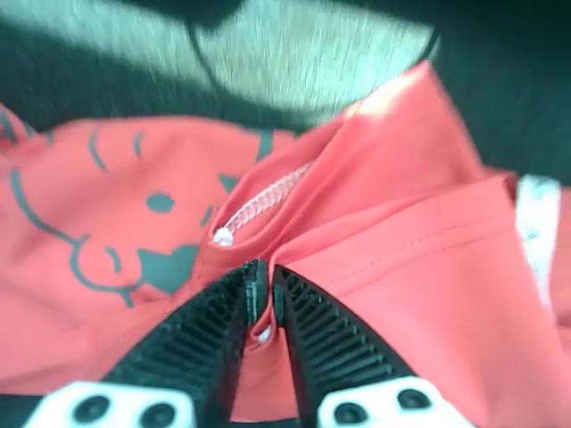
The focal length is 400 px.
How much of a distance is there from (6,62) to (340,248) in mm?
147

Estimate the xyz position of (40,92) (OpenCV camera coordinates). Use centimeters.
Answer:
(-9.9, -4.7, 15.6)

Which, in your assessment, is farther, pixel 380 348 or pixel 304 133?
pixel 304 133

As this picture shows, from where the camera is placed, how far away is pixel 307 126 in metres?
0.16

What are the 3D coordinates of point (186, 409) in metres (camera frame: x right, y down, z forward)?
(-0.020, 0.035, 0.073)

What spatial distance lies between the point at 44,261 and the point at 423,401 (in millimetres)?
135

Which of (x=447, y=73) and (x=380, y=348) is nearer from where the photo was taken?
(x=380, y=348)

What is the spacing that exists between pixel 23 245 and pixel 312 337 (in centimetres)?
11.1

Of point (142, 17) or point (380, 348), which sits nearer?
point (380, 348)

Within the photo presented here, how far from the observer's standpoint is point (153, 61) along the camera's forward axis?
0.16 metres

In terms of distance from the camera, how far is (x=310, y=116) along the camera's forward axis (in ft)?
0.53

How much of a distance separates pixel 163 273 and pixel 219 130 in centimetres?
5.8

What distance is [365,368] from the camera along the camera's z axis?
0.285ft

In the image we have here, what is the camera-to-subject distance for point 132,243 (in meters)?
0.15

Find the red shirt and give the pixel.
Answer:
[401,268]

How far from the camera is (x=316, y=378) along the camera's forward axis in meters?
0.09

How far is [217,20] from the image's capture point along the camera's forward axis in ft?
0.51

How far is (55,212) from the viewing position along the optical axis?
0.14 m
